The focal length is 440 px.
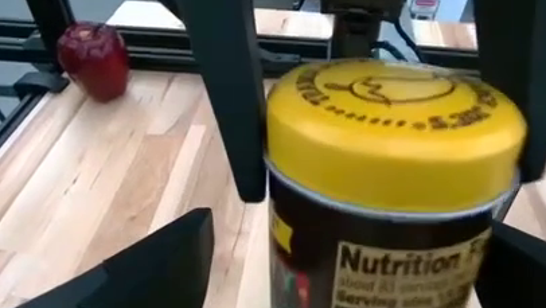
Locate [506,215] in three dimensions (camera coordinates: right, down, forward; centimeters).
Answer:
(21.6, 5.7, 38.9)

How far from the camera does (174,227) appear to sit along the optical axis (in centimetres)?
9.4

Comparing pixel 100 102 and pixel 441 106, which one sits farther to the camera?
pixel 100 102

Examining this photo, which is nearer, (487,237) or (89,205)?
(487,237)

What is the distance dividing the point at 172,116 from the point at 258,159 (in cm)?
43.0

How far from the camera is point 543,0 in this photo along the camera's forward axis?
0.249 feet

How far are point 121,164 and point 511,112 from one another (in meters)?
0.42

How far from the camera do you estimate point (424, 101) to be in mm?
76

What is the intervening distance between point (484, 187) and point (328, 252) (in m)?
0.03

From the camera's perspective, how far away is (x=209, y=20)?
0.08 m

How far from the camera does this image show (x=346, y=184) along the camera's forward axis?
0.227ft

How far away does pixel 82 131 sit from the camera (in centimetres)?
48.3

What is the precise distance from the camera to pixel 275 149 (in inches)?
3.10

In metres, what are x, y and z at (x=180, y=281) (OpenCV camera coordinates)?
(-0.018, 0.025, 0.085)

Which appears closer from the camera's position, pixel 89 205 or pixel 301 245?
pixel 301 245

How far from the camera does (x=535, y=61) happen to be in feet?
0.26

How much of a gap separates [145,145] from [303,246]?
408mm

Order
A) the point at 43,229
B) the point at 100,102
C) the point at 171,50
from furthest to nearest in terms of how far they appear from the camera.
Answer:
the point at 171,50 → the point at 100,102 → the point at 43,229

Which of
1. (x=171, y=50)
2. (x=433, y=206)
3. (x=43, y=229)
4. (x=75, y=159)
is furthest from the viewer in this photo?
(x=171, y=50)

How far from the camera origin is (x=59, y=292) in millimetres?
66

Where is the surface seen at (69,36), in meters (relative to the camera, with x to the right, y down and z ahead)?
(-0.215, -0.124, 0.477)

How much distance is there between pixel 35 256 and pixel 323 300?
35.6 cm

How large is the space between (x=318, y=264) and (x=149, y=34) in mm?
574
